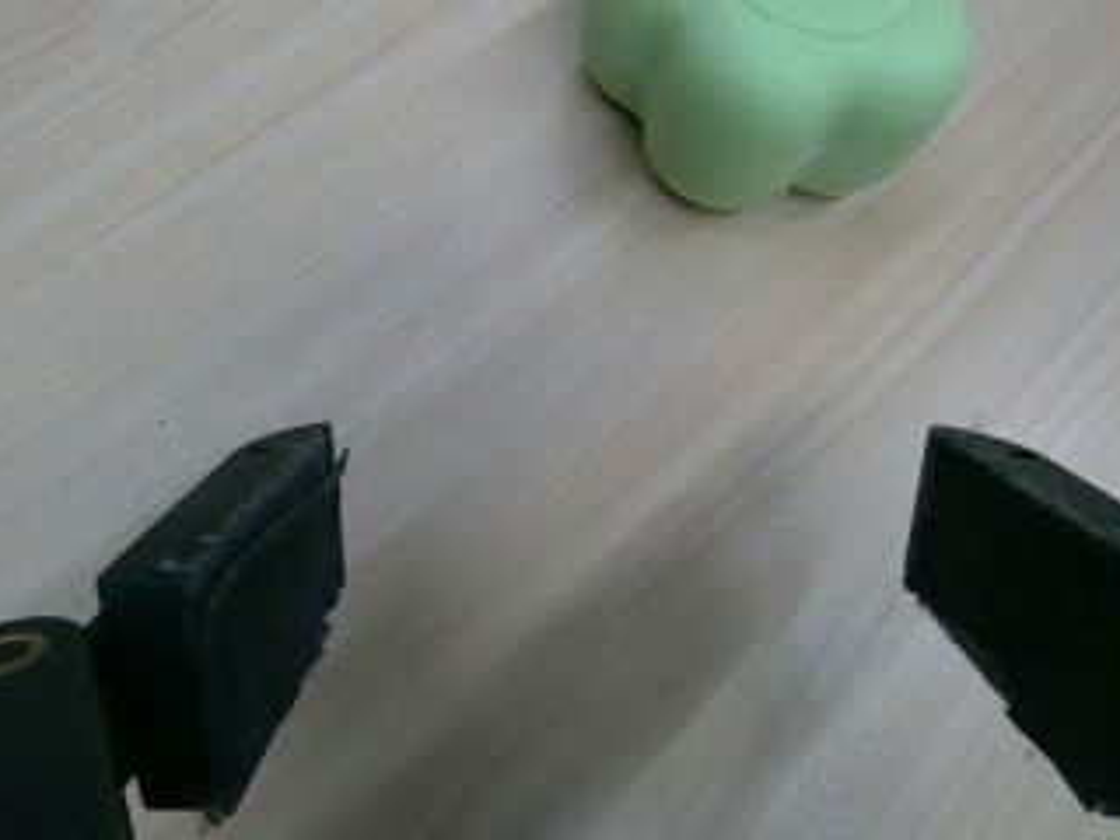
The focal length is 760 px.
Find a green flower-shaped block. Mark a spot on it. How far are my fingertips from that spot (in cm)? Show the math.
Where the fingertips would meet: pixel (625, 471), depth: about 11.4 cm
Green flower-shaped block: pixel (782, 89), depth: about 11.2 cm
Ahead = object depth - fingertip depth = 11.2 - 11.4 = -0.2 cm
Right of the fingertips: about 2.3 cm
Down from the fingertips: about -5.7 cm
Distance = sqrt(ahead^2 + right^2 + down^2) = sqrt((-0.2)^2 + 2.3^2 + (-5.7)^2) = 6.1 cm
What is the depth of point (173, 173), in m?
0.135
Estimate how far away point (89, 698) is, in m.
0.056
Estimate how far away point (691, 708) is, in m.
0.120
